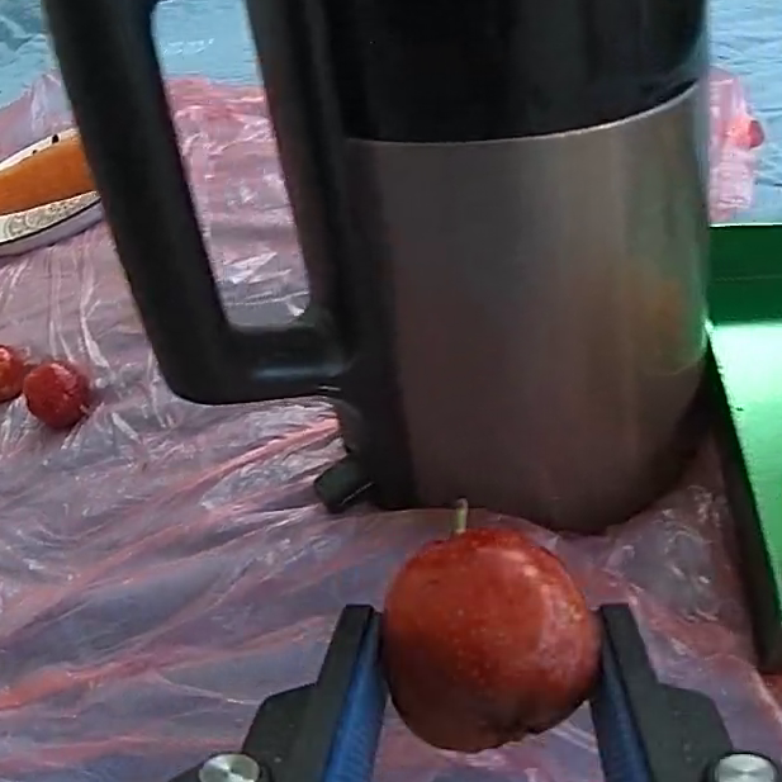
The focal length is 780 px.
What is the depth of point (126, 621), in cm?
26.0
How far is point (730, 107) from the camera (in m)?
0.510
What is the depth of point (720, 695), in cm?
21.1
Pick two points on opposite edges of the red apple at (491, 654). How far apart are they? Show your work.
Actual size ≈ 3.1 cm
Edges: (440, 538), (527, 735)
Size in the image = √((527 − 440)² + (735 − 538)²) = 215 px
